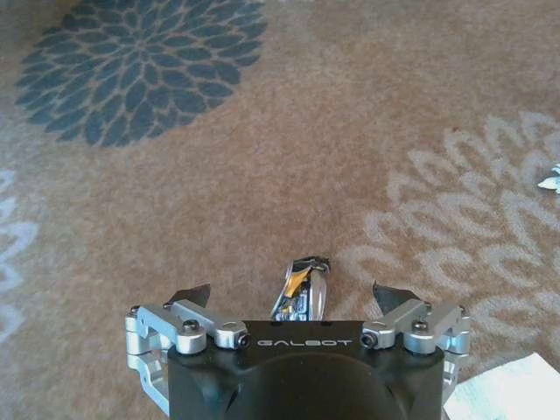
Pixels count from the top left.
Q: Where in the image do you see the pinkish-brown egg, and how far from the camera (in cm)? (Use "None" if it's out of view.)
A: None
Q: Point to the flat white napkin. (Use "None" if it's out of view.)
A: (x=512, y=388)
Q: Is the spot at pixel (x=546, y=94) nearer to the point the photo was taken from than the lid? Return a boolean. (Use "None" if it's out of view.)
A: None
